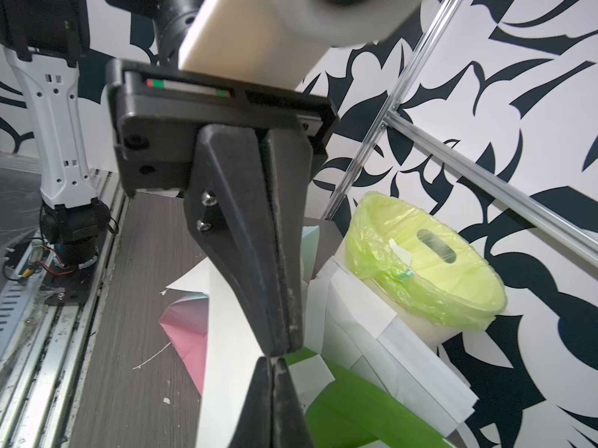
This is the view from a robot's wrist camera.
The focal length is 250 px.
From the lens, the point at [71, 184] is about 36.6 cm away.
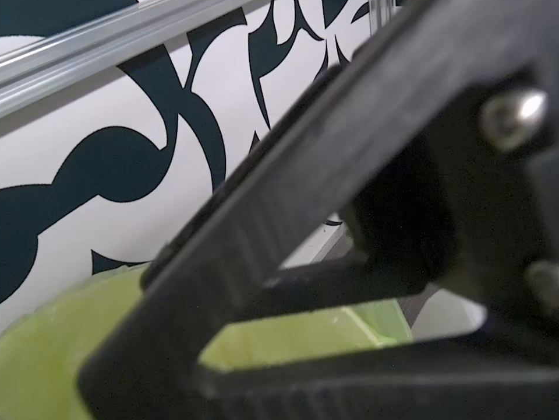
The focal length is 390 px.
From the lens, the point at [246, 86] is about 51.4 cm away.
